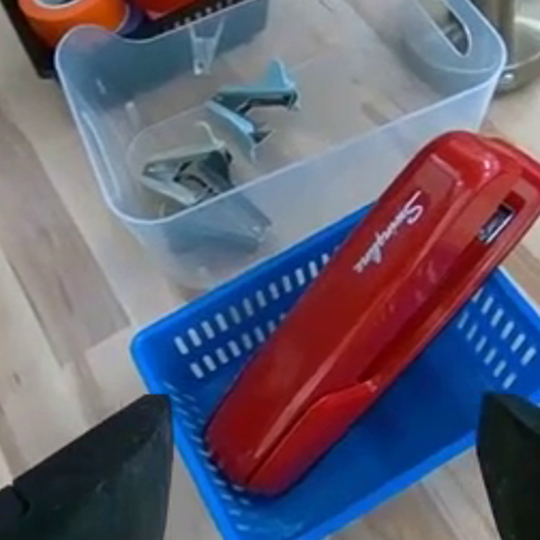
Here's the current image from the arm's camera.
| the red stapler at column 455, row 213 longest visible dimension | 16.7cm |
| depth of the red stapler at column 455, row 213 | 23.3cm |
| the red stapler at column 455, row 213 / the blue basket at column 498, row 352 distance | 10.2cm |
